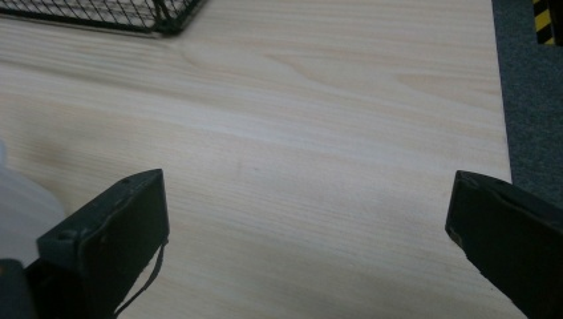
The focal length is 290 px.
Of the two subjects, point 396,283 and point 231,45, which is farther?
point 231,45

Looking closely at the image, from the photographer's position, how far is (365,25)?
20.6 centimetres

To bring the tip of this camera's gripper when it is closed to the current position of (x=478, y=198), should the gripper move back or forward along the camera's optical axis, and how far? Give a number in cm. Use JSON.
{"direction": "back", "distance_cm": 3.9}

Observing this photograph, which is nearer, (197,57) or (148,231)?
(148,231)

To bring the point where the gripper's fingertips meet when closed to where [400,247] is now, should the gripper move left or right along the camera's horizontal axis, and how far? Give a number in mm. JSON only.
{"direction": "right", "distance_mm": 44}

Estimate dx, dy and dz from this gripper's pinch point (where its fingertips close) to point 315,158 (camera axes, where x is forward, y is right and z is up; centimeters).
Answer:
(4.2, 0.9, 0.7)

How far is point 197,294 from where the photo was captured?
0.411 feet

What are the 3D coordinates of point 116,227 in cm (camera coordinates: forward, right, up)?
(6.1, -3.5, -1.5)

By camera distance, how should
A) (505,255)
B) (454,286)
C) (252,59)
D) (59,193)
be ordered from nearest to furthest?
(505,255)
(454,286)
(59,193)
(252,59)

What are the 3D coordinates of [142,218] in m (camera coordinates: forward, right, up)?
(0.071, -0.034, -0.015)

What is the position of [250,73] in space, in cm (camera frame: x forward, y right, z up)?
(19.3, -2.1, 5.7)

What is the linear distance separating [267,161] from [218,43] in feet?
0.366

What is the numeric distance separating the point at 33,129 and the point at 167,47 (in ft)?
0.343

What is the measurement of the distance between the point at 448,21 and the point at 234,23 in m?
0.155

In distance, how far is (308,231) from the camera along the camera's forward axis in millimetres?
135

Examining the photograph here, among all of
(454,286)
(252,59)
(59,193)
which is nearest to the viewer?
(454,286)

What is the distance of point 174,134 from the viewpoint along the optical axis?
17.3 cm

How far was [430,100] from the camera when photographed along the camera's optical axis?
0.167 m

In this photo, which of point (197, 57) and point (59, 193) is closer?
point (59, 193)

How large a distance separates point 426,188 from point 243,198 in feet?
0.296

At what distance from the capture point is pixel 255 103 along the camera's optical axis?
179 millimetres

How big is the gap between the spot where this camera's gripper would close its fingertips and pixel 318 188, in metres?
0.035

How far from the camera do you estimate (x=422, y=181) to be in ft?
0.465

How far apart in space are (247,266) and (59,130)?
15.4cm

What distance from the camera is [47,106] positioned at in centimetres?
19.7

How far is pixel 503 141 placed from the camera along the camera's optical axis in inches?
5.83

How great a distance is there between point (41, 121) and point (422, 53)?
255 mm
